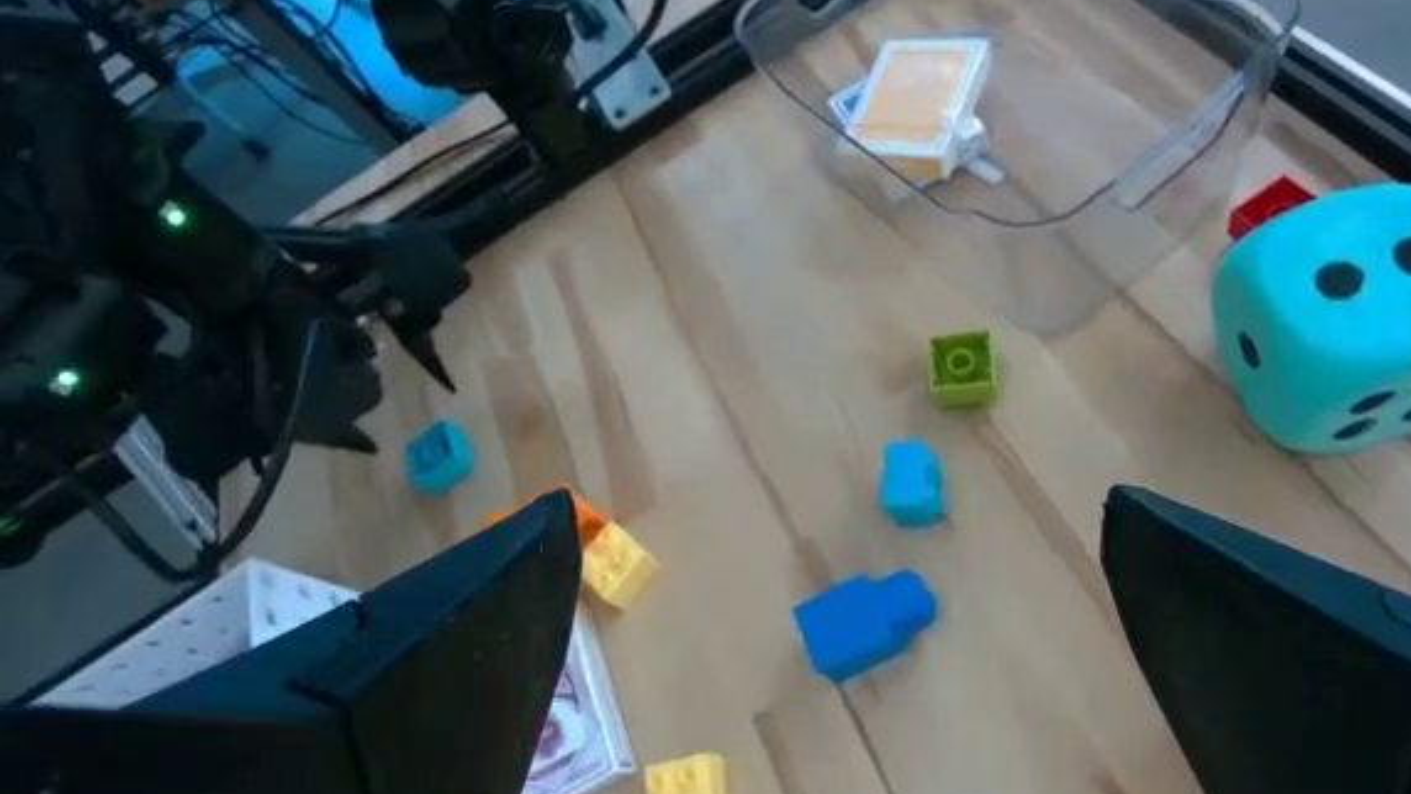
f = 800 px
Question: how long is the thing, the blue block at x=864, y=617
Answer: 60 mm

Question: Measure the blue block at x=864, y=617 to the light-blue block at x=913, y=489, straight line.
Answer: 62 mm

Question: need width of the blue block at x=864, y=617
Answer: 38 mm

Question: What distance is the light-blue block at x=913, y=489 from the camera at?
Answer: 370 mm

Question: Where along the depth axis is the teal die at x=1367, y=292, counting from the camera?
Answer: 292 mm

